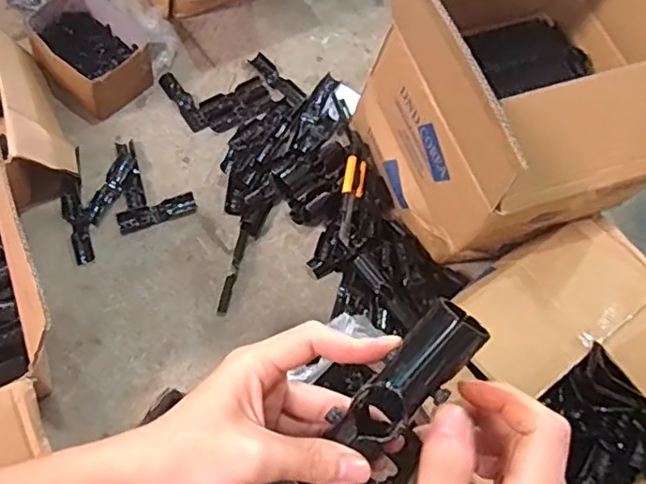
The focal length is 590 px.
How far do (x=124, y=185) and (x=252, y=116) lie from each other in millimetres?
260

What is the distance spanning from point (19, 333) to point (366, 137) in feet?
2.003

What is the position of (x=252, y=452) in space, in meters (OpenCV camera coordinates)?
(-0.038, 0.107, 0.299)

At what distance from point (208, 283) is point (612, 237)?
22.40 inches

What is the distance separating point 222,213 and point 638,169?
552 millimetres

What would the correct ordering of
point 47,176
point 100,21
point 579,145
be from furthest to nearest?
point 100,21 → point 47,176 → point 579,145

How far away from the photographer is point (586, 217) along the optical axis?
0.914 metres

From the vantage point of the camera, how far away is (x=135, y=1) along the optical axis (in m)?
1.065

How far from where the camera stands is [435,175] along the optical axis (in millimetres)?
841

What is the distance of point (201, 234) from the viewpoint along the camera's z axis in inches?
35.76

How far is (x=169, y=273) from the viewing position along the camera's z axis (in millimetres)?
866

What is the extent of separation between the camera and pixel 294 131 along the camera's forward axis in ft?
3.290

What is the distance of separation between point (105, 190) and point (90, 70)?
0.258 m

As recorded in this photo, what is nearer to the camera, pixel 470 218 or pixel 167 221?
pixel 470 218

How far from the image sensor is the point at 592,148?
0.763 m

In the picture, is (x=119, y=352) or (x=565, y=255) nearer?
(x=119, y=352)

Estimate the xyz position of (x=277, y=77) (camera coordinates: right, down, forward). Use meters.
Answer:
(-0.089, -0.302, 1.074)

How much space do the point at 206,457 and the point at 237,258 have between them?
617 millimetres

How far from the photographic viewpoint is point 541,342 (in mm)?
818

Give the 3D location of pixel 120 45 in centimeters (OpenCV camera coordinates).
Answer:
(-36.7, -35.6, 100.4)

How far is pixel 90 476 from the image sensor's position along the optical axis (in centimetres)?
29.4

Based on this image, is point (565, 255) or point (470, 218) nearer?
point (470, 218)

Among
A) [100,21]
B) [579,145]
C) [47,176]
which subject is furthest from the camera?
[100,21]
